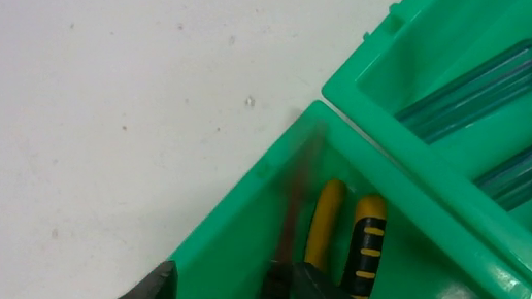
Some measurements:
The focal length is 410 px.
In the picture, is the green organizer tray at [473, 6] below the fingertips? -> No.
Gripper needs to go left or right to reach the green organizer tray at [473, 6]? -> The answer is right.
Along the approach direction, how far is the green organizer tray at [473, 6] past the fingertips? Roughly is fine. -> Approx. 9cm.
